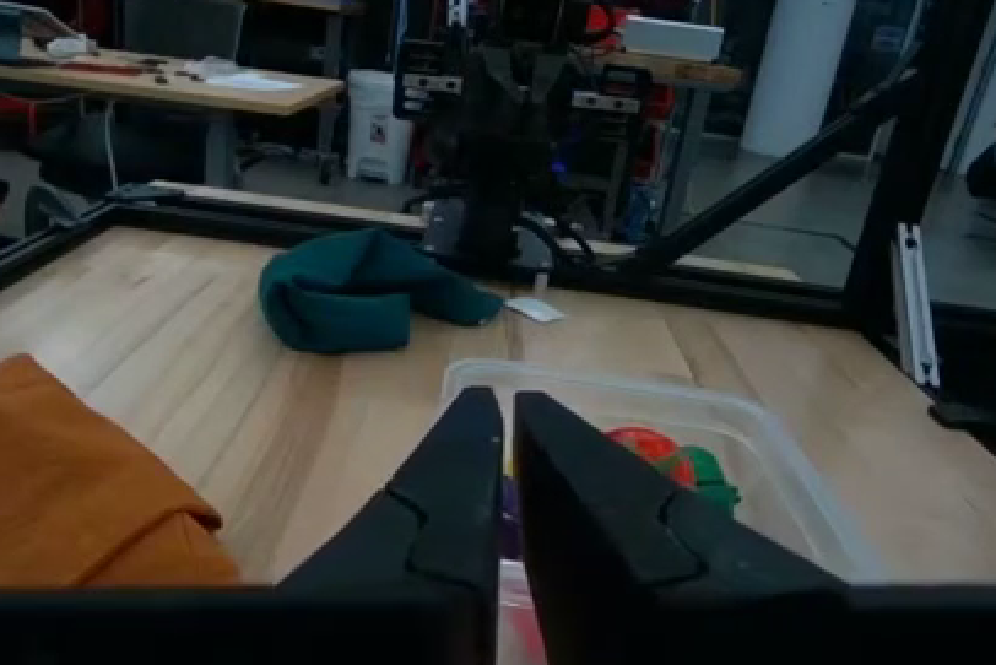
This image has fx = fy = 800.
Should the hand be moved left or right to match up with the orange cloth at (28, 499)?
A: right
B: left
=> B
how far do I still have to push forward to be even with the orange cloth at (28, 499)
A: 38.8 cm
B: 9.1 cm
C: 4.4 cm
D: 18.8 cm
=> D
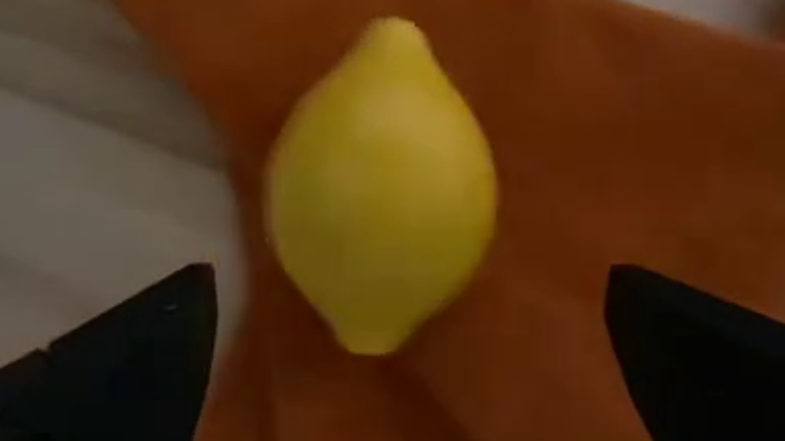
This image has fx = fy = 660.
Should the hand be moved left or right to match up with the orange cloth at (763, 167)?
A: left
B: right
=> B
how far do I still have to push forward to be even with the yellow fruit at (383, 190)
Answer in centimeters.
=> 1.0 cm
